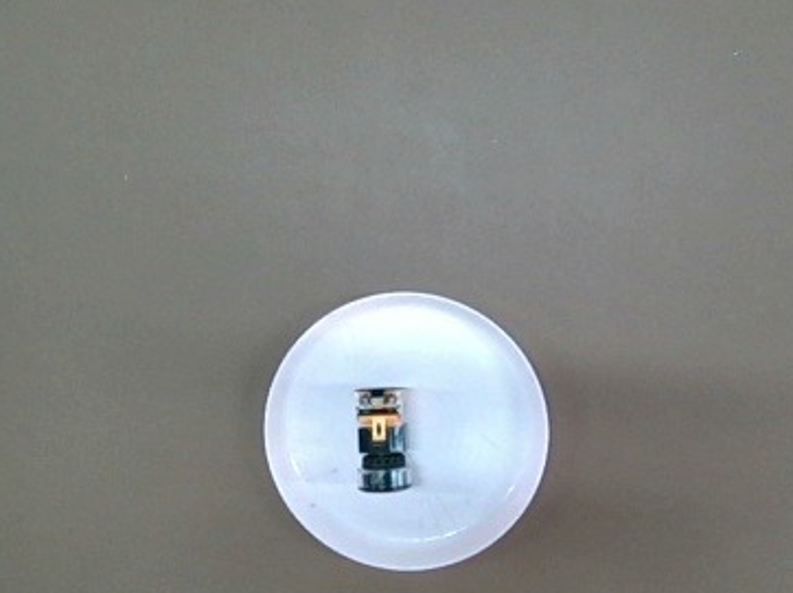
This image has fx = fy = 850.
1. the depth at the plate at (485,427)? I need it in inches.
The depth of the plate at (485,427) is 22.2 inches.
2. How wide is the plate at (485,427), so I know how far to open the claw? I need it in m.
The breadth of the plate at (485,427) is about 0.188 meters.
